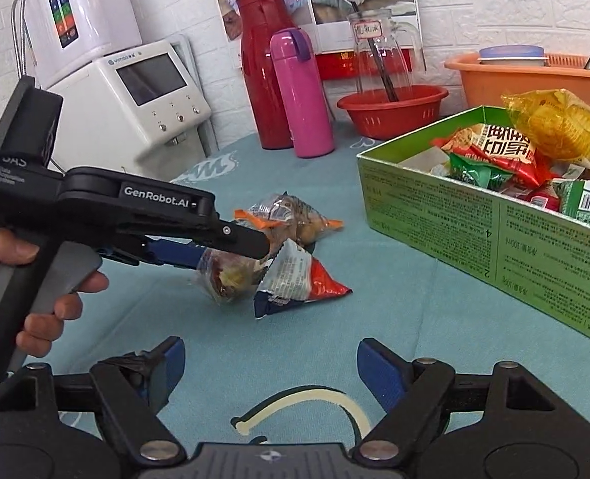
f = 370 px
1. Locate a green box and estimate the distance from the camera (centimetres).
<497, 235>, 21 centimetres
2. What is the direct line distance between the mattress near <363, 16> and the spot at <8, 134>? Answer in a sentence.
I can't tell, because I don't see any mattress.
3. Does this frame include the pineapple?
No
